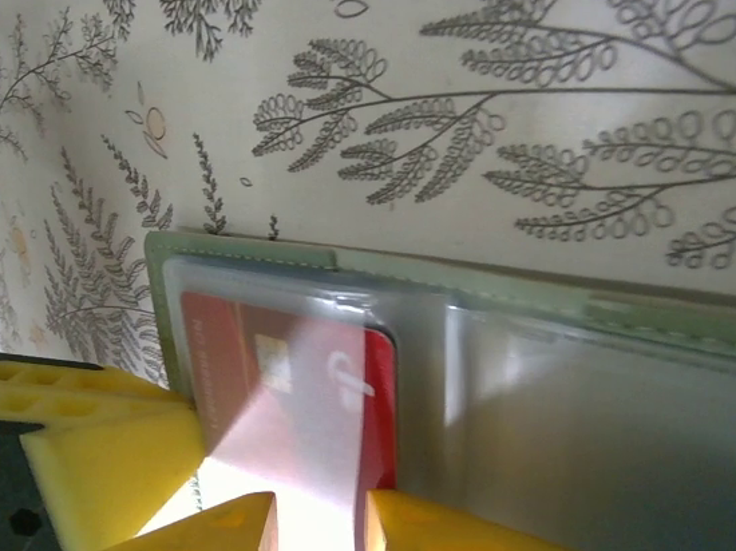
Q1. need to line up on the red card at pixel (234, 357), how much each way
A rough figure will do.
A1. 18 millimetres left, 18 millimetres up

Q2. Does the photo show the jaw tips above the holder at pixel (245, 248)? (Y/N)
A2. N

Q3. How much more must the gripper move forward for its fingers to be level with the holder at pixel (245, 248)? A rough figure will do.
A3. 38 millimetres

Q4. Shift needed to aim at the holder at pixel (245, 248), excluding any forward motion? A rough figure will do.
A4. 16 millimetres left, 38 millimetres up

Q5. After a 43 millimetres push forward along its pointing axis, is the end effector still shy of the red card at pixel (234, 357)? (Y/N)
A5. N

